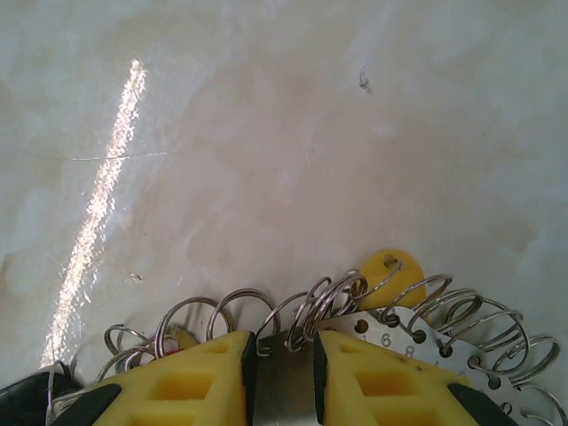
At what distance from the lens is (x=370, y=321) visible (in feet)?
0.340

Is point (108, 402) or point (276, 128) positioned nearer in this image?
point (108, 402)

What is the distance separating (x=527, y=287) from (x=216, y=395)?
0.347ft

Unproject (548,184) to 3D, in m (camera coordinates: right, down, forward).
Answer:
(0.088, -0.011, 0.115)

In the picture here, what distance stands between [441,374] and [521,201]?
0.250 feet

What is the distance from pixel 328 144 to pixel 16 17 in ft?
0.336

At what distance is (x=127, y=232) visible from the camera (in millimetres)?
105

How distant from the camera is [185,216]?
10.6 cm

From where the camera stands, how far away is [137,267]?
10.5 centimetres

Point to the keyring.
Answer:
(393,319)

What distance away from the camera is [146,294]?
4.11 inches

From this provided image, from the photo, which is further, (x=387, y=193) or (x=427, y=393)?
(x=387, y=193)

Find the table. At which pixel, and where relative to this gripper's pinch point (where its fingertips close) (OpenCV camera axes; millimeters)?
(266,133), offset (-6, -61, 16)

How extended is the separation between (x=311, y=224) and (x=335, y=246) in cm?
1.0

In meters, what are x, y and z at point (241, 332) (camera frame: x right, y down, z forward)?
(-0.011, 0.029, 0.088)

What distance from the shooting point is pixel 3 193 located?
103 millimetres

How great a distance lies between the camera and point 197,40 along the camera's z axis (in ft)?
0.357

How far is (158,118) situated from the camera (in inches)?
4.21

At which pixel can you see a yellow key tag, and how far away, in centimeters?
(388, 270), 10.8 centimeters
